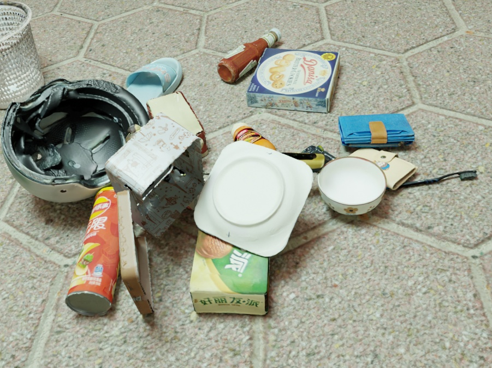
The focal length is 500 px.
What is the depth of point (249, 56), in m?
1.184
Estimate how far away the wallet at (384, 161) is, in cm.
91.5
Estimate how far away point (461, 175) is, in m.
0.878
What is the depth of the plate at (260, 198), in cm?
76.7
